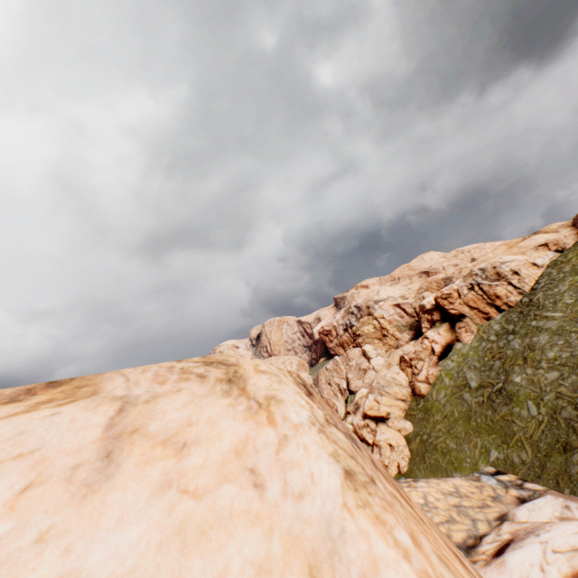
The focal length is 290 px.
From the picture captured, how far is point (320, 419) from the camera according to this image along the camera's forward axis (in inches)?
173

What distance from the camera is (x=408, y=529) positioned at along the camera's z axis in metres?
3.11

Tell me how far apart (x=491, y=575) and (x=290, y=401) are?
14.4 feet

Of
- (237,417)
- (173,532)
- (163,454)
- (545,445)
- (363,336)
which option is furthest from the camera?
(363,336)

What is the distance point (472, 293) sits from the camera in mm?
35000

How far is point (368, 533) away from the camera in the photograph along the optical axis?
2.79 meters

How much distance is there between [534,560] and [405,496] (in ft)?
7.19

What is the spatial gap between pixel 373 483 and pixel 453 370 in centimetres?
3361

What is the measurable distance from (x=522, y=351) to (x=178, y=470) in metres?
33.0

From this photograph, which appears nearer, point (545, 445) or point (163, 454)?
point (163, 454)

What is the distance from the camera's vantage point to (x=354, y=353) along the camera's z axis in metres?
45.6

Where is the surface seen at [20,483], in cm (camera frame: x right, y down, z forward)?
(-232, 168, 249)

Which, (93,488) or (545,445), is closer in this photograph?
(93,488)

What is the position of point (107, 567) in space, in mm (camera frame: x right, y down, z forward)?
(-1325, 2039, 2115)

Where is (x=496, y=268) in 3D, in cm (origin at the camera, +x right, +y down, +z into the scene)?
(2468, -242, 3441)

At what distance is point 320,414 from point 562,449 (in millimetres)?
23143

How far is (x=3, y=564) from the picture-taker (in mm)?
2000

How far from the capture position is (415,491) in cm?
709

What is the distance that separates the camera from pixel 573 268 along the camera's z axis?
29297 millimetres

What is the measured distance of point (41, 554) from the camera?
2096 millimetres

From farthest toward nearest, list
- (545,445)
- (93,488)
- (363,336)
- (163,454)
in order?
(363,336), (545,445), (163,454), (93,488)

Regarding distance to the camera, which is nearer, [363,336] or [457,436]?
[457,436]

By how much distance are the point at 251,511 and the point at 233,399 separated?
1549 mm
